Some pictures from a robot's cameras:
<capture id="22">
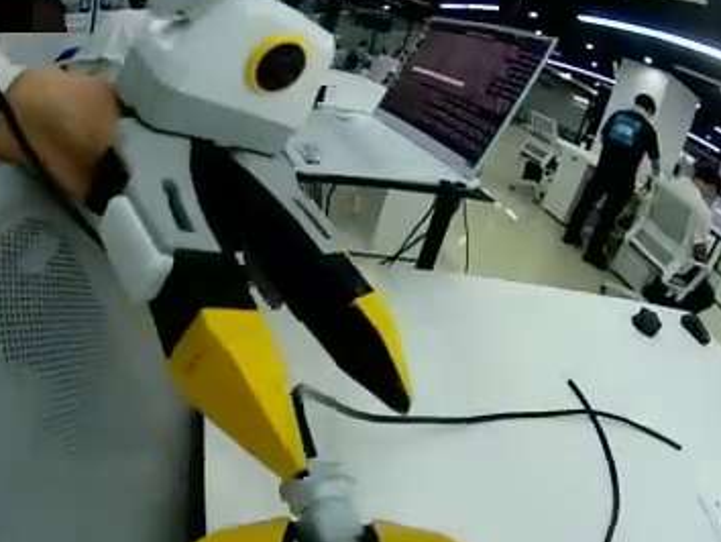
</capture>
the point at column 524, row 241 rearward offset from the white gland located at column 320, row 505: 3315 mm
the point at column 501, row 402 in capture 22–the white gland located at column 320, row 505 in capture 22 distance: 385 mm
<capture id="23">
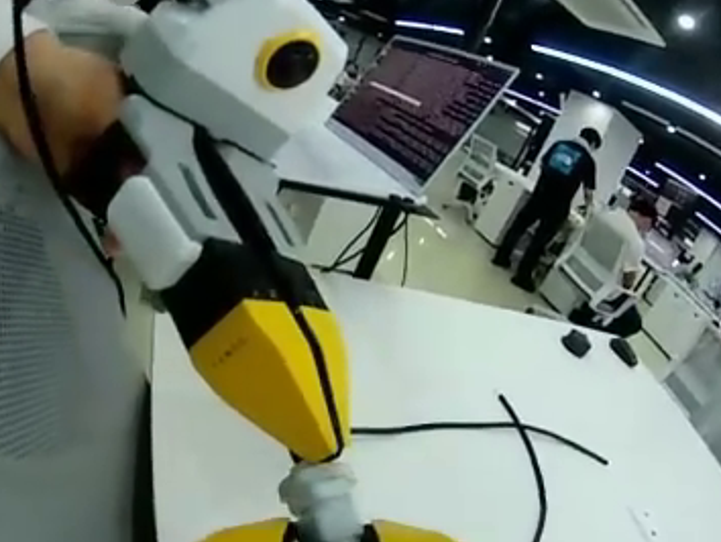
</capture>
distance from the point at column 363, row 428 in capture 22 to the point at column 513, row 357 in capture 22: 255 mm
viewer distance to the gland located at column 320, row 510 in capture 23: 104 mm
